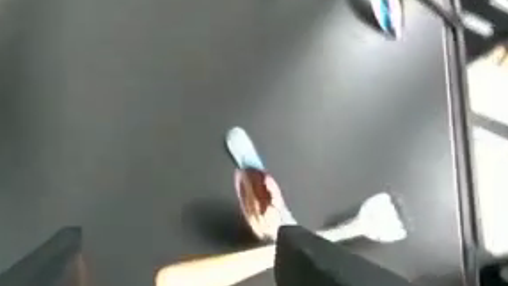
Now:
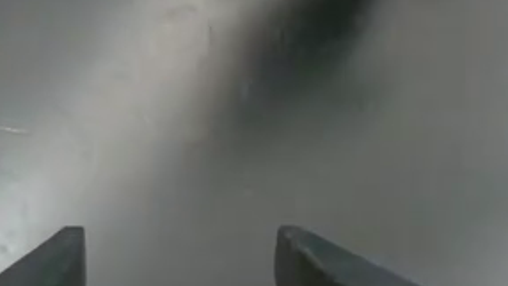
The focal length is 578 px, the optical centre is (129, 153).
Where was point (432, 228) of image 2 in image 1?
[73, 132]
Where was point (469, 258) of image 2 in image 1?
[114, 150]
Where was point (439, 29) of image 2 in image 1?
out of view
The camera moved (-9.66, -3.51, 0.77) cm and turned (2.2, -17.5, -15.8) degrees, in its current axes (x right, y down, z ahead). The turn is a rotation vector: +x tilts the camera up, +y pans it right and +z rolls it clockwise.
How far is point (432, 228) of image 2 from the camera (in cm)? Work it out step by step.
Same point in image 1: (73, 132)
Lens distortion: small
With the camera's turn undone = (73, 132) rotated by (-2.2, 17.5, 15.8) degrees = (254, 164)
Parallax in x = 254 - 432 = -178 px
Pixels from centre = 254 - 129 = 125 px
Depth = (focal length × move right - pixels from centre × move ahead) / parallax = (578 × (-9.66) - 125 × 0.77) / (-178) = (-5583.48 - 96.25) / (-178) = -5679.73 / (-178) = 31.9 cm
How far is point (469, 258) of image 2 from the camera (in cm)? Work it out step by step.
Same point in image 1: (114, 150)
Lens distortion: small
With the camera's turn undone = (114, 150) rotated by (-2.2, 17.5, 15.8) degrees = (291, 193)
Parallax in x = 291 - 469 = -178 px
Pixels from centre = 291 - 129 = 162 px
Depth = (focal length × move right - pixels from centre × move ahead) / parallax = (578 × (-9.66) - 162 × 0.77) / (-178) = (-5583.48 - 124.74) / (-178) = -5708.22 / (-178) = 32.1 cm
